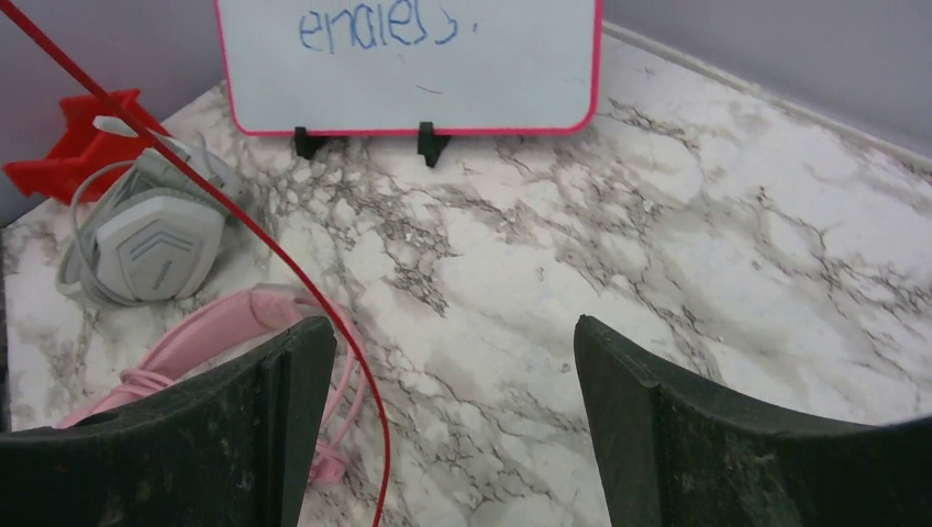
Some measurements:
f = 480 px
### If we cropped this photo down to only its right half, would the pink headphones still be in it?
no

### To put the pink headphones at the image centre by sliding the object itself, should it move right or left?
right

